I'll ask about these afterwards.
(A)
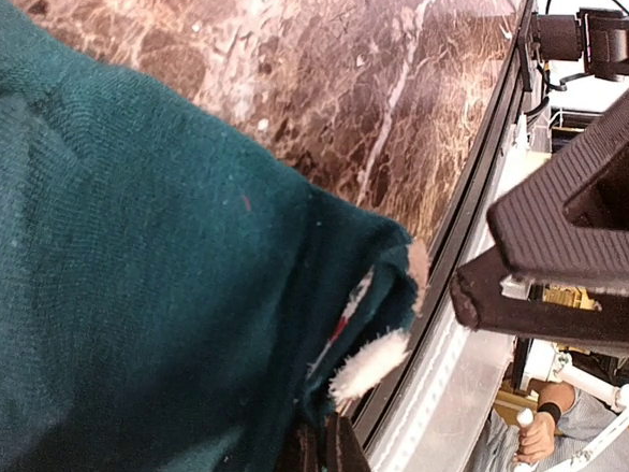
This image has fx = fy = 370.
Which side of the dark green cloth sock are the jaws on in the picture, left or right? right
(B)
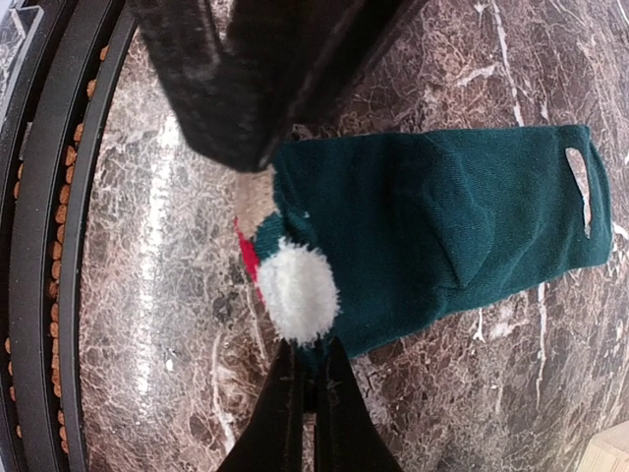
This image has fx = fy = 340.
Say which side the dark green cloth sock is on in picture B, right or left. right
